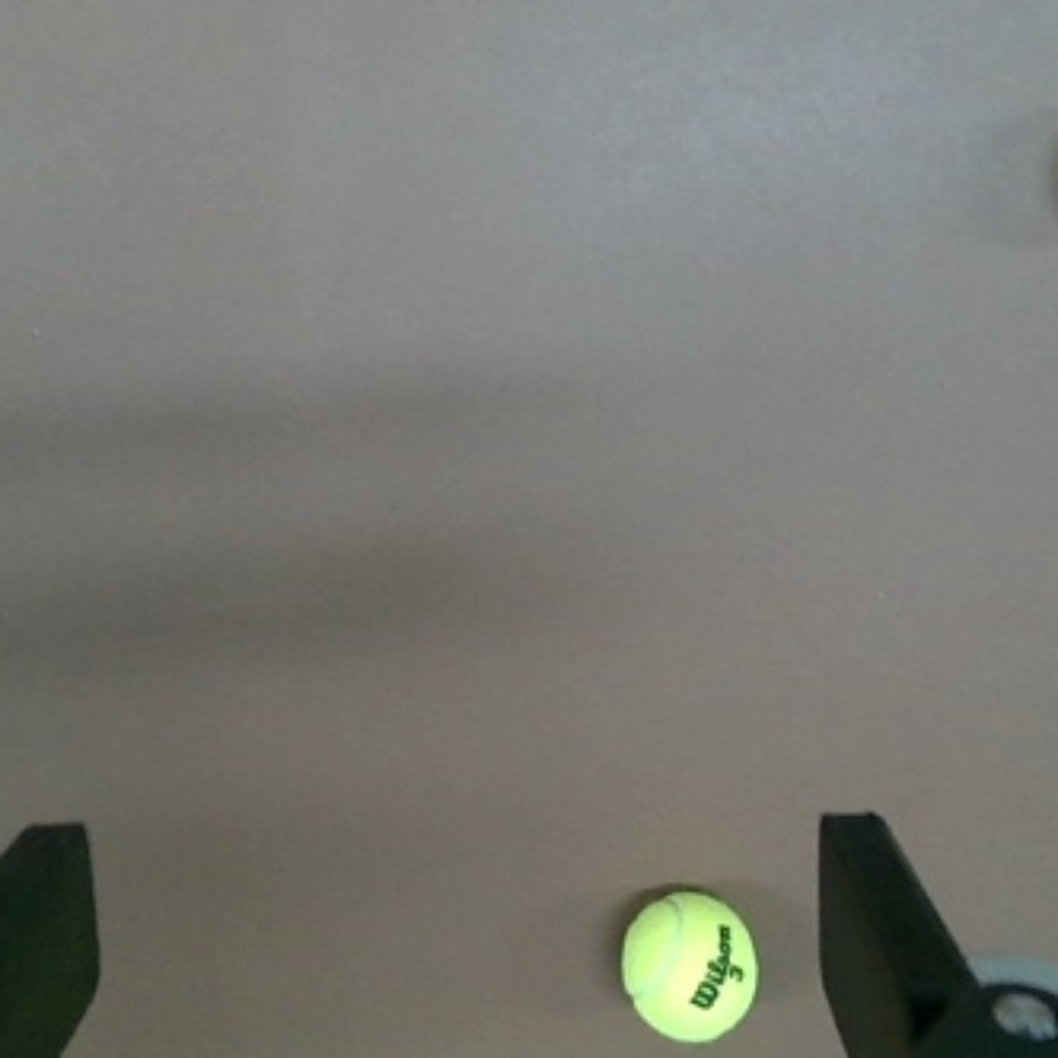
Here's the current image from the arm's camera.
Give your best guess for how wide the ball at pixel [689, 967] is. Report lengths in cm. Tell me briefly. -> The ball at pixel [689, 967]: about 6.9 centimetres.
